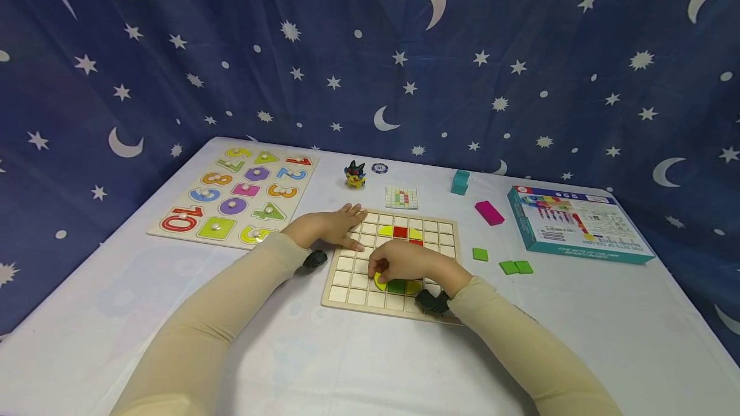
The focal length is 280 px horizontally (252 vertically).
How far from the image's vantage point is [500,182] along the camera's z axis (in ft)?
2.15

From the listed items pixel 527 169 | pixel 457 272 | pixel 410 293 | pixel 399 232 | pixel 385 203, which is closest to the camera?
pixel 457 272

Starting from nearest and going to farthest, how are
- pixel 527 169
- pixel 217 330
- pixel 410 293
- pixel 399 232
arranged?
pixel 217 330, pixel 410 293, pixel 399 232, pixel 527 169

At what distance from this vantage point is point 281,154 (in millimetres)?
652

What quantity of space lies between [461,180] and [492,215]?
0.11 metres

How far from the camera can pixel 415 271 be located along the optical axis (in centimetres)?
36.7

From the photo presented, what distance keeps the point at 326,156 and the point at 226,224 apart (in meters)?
0.29

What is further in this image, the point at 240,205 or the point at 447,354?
the point at 240,205

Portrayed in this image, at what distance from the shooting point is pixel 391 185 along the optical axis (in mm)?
620

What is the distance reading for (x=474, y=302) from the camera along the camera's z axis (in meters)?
0.33

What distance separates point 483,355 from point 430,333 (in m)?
0.08

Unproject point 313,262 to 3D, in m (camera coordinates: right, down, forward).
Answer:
(-0.086, 0.092, 0.422)

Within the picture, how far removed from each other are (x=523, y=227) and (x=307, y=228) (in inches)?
16.71

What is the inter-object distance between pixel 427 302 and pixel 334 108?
46.0 centimetres

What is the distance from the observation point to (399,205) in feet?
1.90

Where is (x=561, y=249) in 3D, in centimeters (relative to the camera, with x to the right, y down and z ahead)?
(35.6, 8.6, 51.4)

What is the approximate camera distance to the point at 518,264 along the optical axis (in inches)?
19.54

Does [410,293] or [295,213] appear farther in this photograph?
[295,213]

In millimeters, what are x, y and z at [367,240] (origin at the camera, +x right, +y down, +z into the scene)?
(-4, 64, 501)

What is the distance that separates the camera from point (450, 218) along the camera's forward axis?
561mm

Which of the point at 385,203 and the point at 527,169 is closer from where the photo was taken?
the point at 385,203

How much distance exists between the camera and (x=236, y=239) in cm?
47.2

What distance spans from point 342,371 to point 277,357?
0.280 feet
